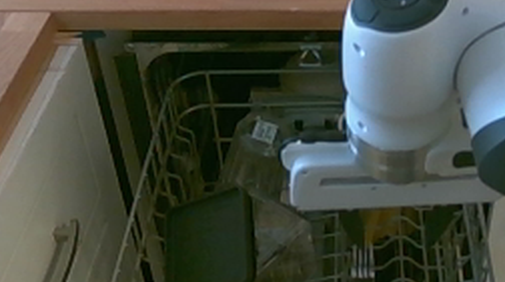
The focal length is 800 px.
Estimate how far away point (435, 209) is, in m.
0.744
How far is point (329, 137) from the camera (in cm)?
67.3
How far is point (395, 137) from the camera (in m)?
0.612
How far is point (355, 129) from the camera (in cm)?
62.9
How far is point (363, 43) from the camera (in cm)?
55.1
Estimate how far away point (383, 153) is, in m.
0.626
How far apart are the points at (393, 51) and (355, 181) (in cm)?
19.1
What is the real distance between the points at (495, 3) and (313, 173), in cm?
21.9
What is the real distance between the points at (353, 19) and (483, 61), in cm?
10.0
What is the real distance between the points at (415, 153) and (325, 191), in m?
0.116
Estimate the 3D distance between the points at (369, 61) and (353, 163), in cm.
14.1
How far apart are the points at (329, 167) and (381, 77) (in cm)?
14.6
